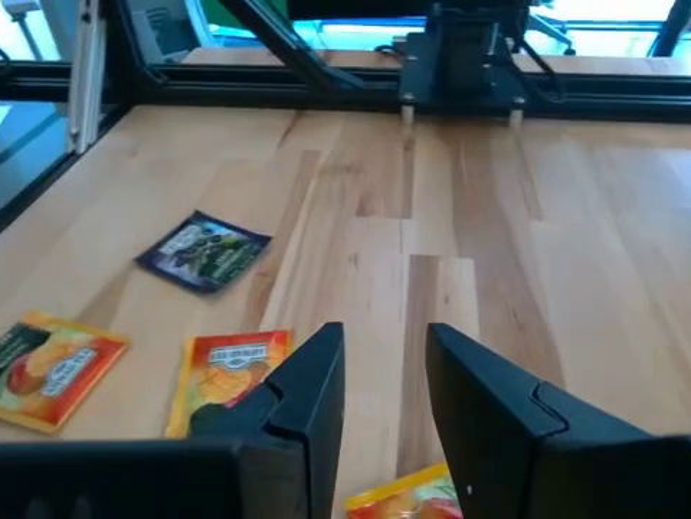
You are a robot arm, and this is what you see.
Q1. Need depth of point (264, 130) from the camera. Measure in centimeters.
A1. 48.2 centimeters

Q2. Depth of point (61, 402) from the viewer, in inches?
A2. 9.7 inches

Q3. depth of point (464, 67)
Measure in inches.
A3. 18.5 inches

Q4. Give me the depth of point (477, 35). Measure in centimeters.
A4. 45.0 centimeters

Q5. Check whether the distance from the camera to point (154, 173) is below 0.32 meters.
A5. no

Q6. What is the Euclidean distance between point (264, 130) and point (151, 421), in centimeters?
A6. 32.3 centimeters

